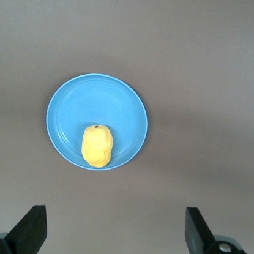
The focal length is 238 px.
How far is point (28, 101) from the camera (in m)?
0.477
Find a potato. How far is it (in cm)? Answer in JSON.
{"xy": [97, 146], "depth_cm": 44.8}
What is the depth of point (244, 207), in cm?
54.3
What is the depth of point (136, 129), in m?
0.479
